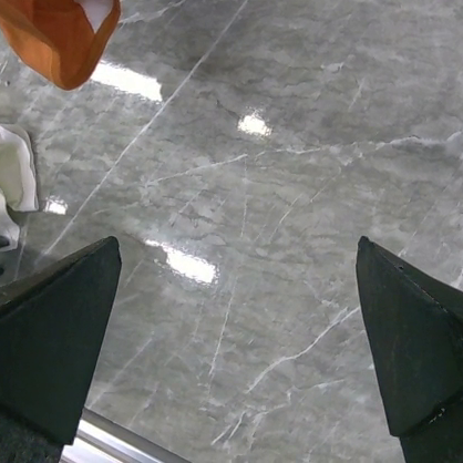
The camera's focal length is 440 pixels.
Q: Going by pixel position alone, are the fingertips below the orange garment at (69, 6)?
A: yes
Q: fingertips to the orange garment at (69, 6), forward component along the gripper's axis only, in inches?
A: 8 inches
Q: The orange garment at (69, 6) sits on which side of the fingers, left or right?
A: left
